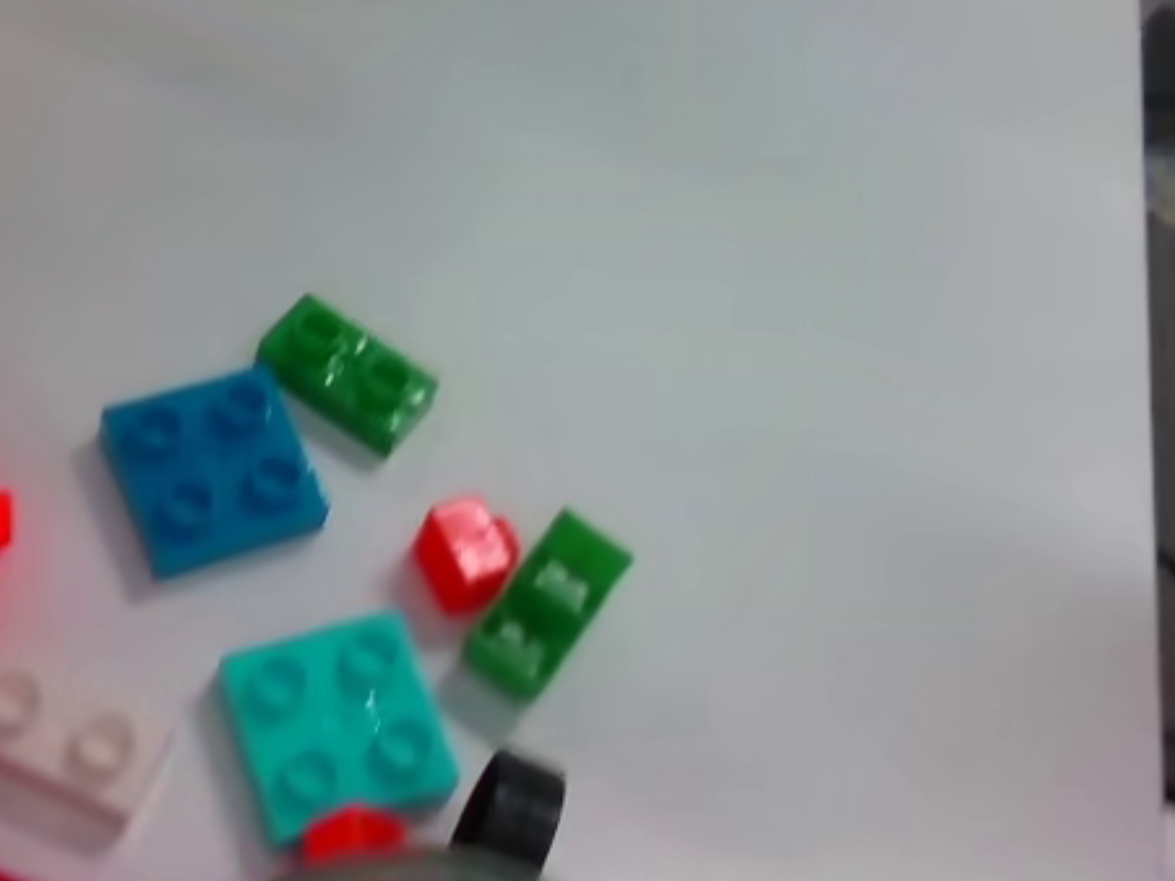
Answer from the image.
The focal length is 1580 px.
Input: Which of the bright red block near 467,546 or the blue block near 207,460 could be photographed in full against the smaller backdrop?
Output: The bright red block
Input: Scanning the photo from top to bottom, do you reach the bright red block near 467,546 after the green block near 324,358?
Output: Yes
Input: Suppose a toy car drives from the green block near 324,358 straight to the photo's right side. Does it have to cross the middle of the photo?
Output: Yes
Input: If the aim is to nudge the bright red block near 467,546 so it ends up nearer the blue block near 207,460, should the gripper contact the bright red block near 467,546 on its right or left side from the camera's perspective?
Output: Right
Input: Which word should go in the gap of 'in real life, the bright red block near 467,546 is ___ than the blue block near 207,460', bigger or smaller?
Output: Smaller
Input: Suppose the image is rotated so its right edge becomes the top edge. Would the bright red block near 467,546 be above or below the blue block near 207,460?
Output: Above
